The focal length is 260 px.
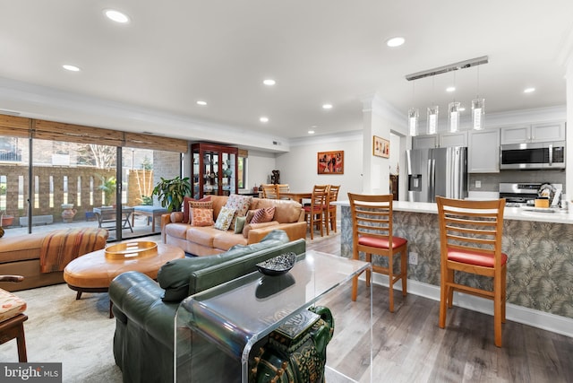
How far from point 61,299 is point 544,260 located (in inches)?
174

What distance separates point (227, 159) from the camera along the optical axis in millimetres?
6562

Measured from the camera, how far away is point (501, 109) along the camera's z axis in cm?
441

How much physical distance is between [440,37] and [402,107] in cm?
217

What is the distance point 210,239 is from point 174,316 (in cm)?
251

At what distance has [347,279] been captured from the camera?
3.98 feet

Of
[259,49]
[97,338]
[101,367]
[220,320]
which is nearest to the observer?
[220,320]

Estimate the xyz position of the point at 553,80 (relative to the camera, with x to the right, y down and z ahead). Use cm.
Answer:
(329, -137, 314)

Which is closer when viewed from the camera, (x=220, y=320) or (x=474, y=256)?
(x=220, y=320)

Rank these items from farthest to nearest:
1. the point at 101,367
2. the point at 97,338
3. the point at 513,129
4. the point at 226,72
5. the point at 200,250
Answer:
the point at 513,129 > the point at 200,250 > the point at 226,72 > the point at 97,338 > the point at 101,367

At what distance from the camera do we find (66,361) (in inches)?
65.7

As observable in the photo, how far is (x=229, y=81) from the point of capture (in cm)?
333

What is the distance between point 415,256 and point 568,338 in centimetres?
117

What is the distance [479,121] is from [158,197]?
582 centimetres

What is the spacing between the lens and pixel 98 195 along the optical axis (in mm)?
4836

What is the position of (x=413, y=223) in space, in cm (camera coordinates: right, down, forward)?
(136, 35, 275)

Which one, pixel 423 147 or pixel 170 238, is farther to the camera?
pixel 423 147

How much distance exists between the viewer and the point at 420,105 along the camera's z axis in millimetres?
4250

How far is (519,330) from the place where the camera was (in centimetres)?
204

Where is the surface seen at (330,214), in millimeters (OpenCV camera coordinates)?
(1022, 537, 5883)

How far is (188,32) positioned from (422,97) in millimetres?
3311

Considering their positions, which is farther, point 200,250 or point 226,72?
point 200,250

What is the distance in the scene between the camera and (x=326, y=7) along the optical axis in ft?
6.14
